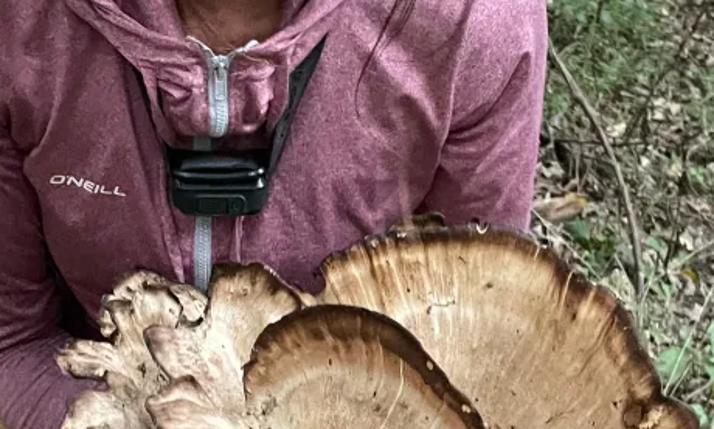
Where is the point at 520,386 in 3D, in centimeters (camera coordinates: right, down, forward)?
(23, 25, 145)

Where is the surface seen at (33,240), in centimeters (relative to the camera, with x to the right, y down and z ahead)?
(-65, 5, 203)

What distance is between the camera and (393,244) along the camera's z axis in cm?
151

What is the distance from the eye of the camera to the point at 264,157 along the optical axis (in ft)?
5.97

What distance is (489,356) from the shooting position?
58.0 inches

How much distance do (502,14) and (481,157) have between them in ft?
0.92

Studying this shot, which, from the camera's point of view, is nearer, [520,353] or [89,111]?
[520,353]

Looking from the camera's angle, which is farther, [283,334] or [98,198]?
[98,198]

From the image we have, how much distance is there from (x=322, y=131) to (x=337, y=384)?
2.16ft

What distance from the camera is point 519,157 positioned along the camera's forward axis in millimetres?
2077

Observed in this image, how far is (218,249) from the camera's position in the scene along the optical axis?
1891mm

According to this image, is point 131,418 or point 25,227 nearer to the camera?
point 131,418

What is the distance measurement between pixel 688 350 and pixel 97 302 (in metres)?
3.37

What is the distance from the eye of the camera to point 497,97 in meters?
1.98

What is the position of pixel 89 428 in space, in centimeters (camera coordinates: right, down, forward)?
(-36, 29, 134)

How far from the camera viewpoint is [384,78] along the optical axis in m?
1.87

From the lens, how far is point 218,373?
1399 mm

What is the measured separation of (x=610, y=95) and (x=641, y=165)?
683mm

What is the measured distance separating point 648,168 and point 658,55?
5.56 ft

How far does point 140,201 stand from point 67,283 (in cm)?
43

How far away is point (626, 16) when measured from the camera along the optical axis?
7460mm
